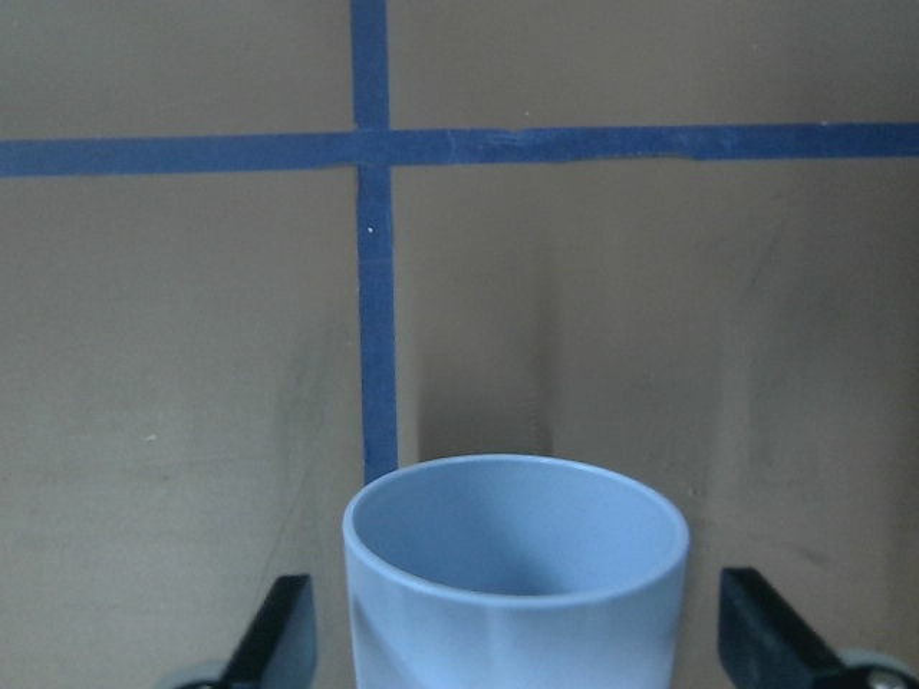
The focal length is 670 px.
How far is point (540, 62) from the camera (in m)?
0.187
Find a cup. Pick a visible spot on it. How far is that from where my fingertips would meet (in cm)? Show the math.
Where the fingertips would meet: at (512, 586), depth ≈ 16.0 cm
Cup: at (506, 570), depth ≈ 18.0 cm
Ahead = object depth - fingertip depth = 18.0 - 16.0 = 2.0 cm
Right of the fingertips ≈ 0.0 cm
Down from the fingertips ≈ 0.3 cm
Straight-line distance = √(ahead² + right² + down²) = √(2.0² + 0.0² + 0.3²) = 2.0 cm
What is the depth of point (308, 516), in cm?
19.7
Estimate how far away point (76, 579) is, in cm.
19.6
